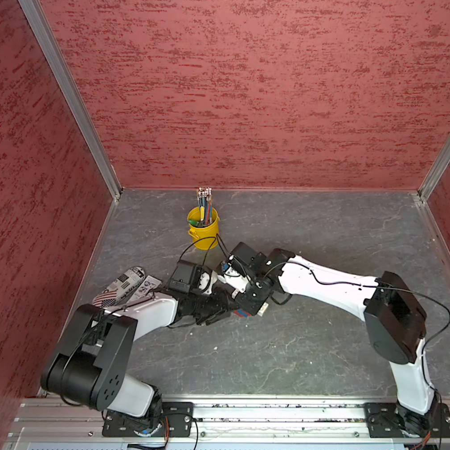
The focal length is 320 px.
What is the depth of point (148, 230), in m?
1.115
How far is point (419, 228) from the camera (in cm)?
113.2
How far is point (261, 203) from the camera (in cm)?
120.4
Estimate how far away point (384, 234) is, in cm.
111.3
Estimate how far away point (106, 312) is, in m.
0.502
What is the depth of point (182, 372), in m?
0.826
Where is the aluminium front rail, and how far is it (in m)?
(219, 422), 0.766 m
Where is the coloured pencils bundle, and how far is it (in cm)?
(205, 201), 97.5 cm
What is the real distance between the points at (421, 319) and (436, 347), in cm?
43.7
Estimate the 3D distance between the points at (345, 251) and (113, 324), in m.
0.788
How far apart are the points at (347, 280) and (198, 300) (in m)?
0.393
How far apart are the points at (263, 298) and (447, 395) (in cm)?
52.4
